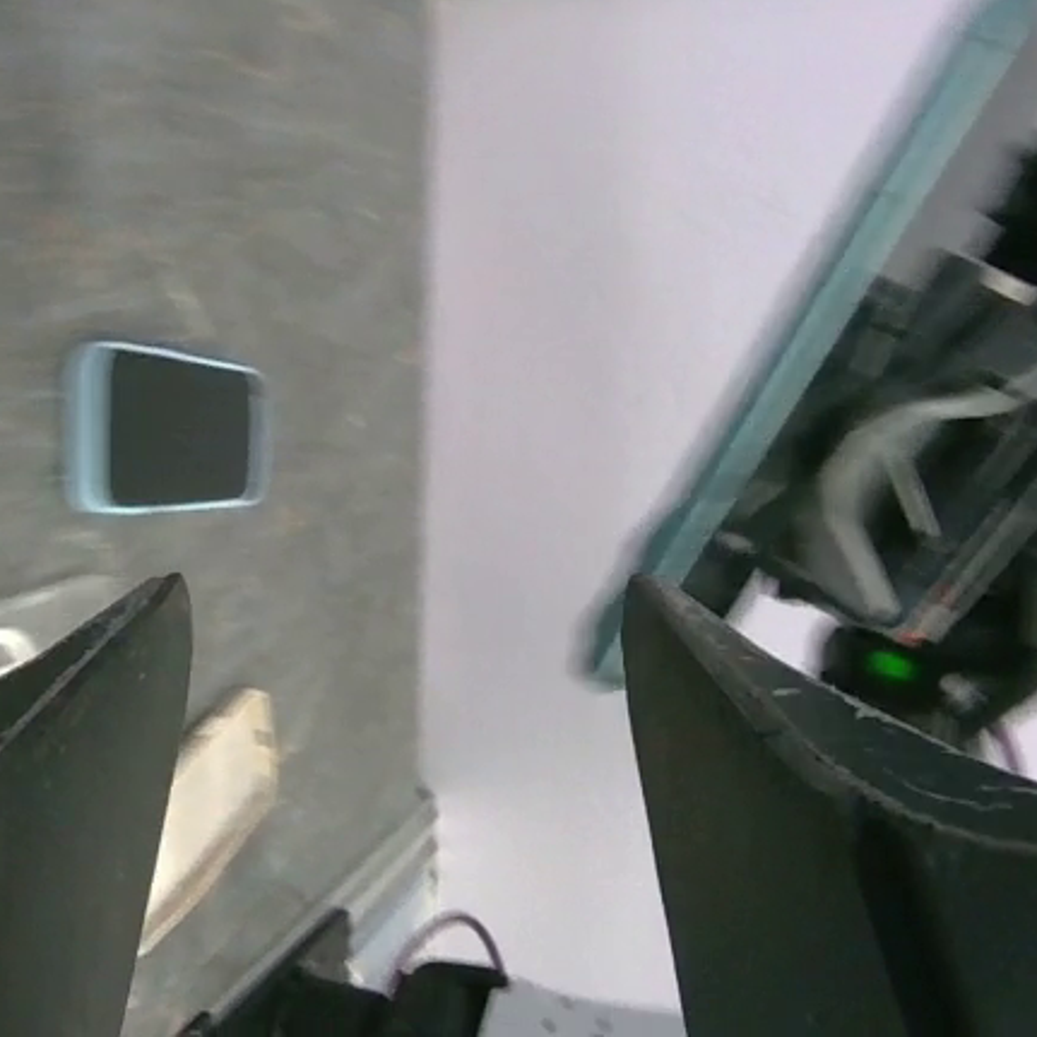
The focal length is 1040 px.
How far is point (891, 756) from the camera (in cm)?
8.2
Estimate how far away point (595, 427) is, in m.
0.871
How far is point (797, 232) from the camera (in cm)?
81.3
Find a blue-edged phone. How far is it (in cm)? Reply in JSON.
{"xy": [164, 434], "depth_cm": 51.6}
